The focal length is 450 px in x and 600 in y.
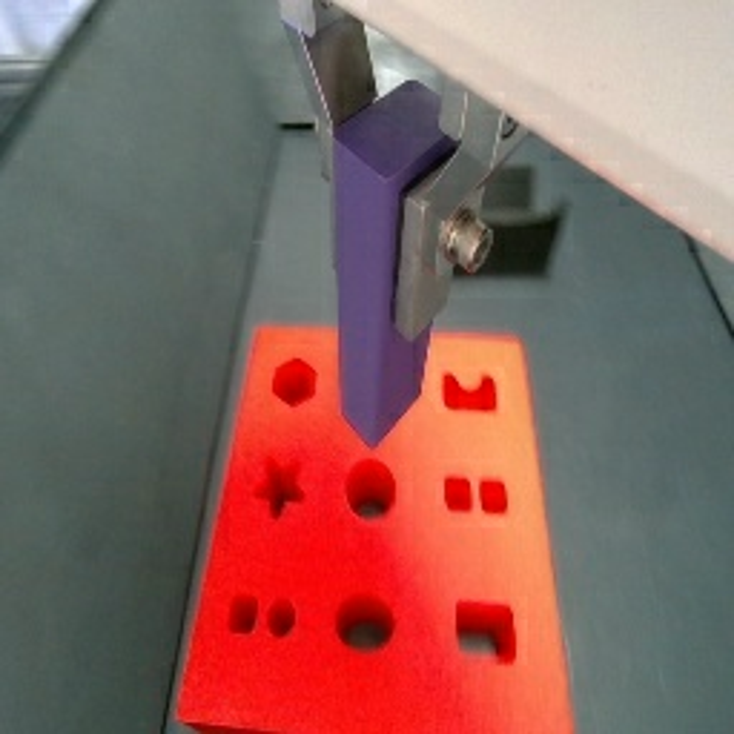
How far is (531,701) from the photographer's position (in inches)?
10.22

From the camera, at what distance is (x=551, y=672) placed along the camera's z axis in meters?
0.266

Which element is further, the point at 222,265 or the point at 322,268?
the point at 322,268

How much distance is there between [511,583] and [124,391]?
0.985ft

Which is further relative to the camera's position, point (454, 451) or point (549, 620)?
point (454, 451)

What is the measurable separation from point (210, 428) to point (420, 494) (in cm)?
19.4

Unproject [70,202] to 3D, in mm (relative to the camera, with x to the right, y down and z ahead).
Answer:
(-231, -101, 357)

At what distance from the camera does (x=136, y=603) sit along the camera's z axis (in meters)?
0.307

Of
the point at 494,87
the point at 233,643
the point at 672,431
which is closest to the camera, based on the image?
the point at 494,87

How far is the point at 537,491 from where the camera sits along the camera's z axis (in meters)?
0.320

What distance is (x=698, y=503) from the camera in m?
0.364

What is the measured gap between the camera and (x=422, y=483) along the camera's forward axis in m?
0.325

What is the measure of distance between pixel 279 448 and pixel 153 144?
275mm

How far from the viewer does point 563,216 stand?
439 millimetres

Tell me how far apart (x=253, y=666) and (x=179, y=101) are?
1.433ft

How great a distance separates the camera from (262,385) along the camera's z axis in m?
0.369

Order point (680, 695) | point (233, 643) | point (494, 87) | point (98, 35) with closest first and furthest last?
point (494, 87), point (233, 643), point (680, 695), point (98, 35)

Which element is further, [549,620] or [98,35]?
[98,35]

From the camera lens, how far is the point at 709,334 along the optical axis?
446mm

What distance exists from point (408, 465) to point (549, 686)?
134mm

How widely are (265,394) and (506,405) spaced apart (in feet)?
0.631

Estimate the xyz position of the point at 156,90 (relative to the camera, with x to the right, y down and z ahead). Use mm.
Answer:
(-211, -219, 465)

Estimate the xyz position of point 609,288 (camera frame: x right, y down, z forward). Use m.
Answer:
(0.269, -0.066, 0.477)
